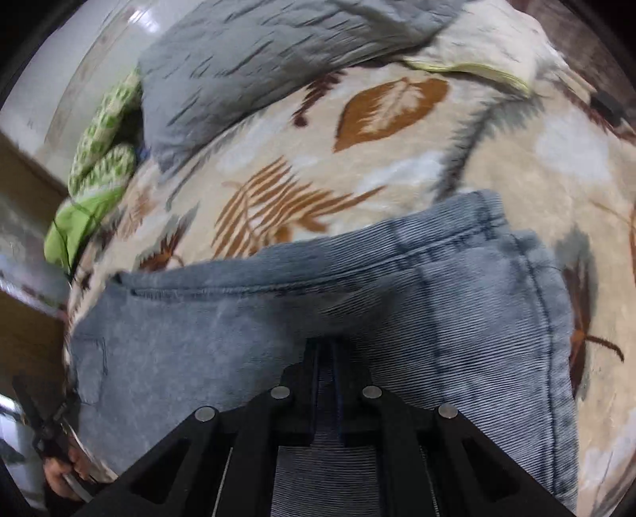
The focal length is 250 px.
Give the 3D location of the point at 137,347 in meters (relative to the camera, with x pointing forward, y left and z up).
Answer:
(0.186, 0.186, -0.067)

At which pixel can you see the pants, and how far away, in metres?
(278, 318), 0.141 metres

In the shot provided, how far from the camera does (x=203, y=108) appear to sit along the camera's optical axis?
0.923 ft

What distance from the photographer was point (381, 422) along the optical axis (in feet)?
0.220

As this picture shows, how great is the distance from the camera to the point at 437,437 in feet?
0.198

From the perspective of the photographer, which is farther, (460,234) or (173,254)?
(173,254)

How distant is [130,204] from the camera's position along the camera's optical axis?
1.400ft

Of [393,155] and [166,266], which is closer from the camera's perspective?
[393,155]

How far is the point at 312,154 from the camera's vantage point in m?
0.211

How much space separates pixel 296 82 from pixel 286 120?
9.1cm

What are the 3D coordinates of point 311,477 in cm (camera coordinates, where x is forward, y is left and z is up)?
(9.4, 0.6, -10.0)

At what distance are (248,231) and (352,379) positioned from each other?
157 millimetres

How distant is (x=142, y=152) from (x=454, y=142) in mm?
717

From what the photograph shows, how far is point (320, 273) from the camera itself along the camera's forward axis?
13.0 centimetres

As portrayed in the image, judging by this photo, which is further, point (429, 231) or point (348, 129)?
point (348, 129)

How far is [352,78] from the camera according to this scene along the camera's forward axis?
0.253 meters

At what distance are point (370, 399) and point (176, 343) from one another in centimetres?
16.1

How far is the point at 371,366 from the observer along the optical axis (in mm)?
107
